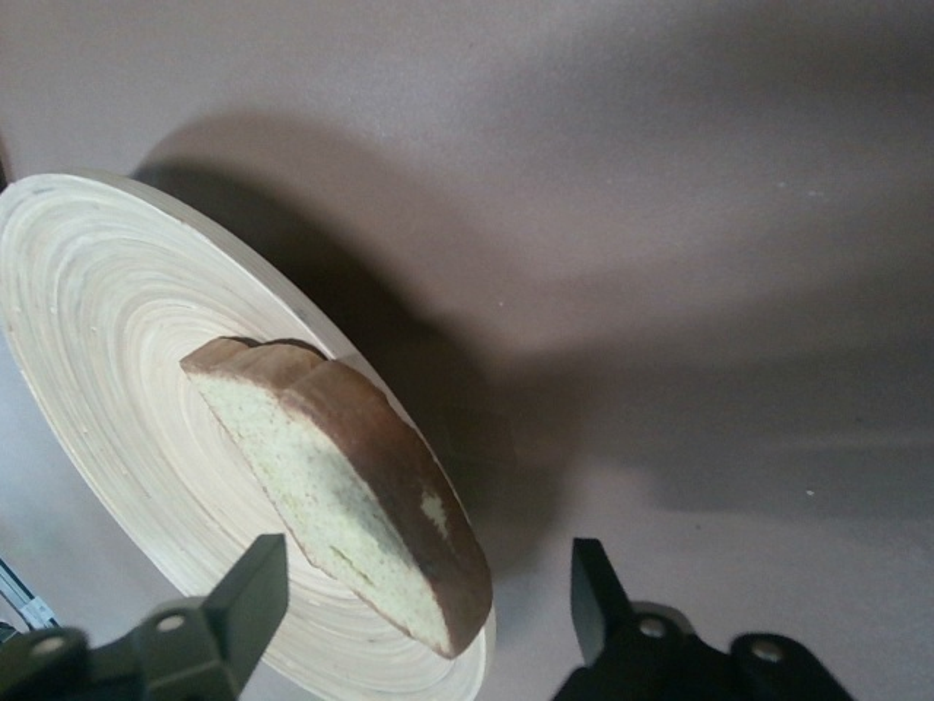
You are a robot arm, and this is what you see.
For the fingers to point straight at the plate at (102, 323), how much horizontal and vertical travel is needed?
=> Left by 175mm, up by 60mm
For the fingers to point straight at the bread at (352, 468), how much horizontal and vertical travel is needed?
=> Left by 20mm, up by 32mm
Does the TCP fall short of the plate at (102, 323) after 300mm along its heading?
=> No
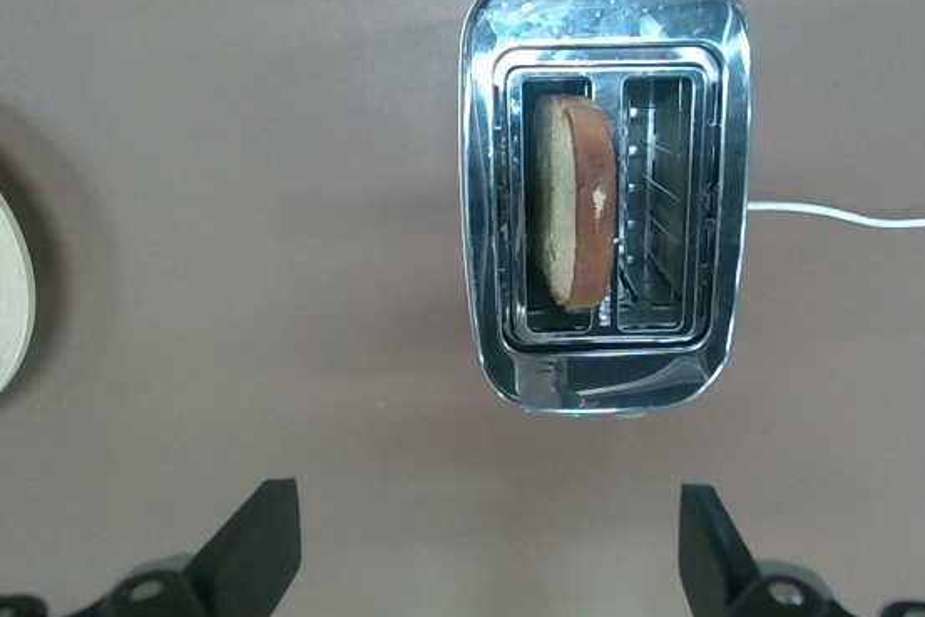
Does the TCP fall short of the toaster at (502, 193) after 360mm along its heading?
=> No
